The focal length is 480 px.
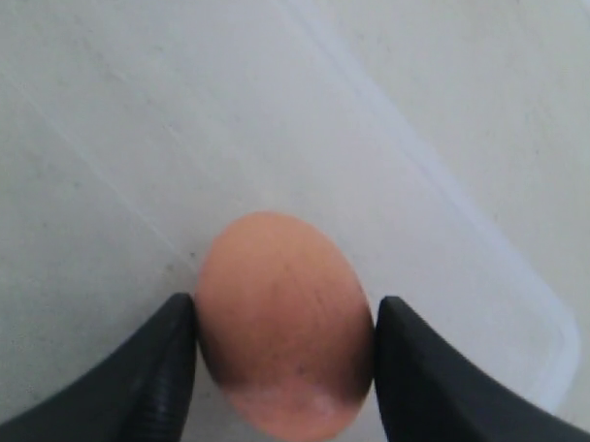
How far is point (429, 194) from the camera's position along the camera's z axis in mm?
185

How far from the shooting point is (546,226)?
0.207 meters

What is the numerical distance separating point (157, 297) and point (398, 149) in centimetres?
10.3

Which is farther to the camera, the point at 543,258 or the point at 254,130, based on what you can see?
the point at 543,258

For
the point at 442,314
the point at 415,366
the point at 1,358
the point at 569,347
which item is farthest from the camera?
the point at 569,347

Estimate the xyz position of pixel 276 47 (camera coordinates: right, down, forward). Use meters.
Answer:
(-0.007, -0.062, 0.168)

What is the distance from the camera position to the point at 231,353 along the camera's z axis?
0.108 metres

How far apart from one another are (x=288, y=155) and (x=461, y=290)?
83 millimetres

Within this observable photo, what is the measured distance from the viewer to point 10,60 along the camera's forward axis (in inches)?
5.13

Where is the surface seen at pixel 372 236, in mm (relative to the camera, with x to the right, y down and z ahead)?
(27, 6, 170)

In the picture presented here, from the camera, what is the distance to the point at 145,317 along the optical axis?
0.439ft

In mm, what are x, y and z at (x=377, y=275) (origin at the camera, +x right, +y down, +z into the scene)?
(29, 19, 168)

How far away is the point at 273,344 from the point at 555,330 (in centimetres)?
14.3

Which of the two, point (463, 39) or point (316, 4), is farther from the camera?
point (463, 39)

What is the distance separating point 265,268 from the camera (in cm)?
11.1

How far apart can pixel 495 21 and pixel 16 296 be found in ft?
0.728

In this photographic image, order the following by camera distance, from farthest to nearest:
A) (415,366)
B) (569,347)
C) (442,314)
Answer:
1. (569,347)
2. (442,314)
3. (415,366)

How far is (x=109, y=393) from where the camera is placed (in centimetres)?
7.5

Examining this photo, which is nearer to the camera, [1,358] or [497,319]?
[1,358]

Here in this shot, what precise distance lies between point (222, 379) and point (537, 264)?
14.7 cm

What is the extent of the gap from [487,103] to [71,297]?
0.179 metres

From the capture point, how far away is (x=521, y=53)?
0.738 feet

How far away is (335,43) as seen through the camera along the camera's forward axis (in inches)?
7.10
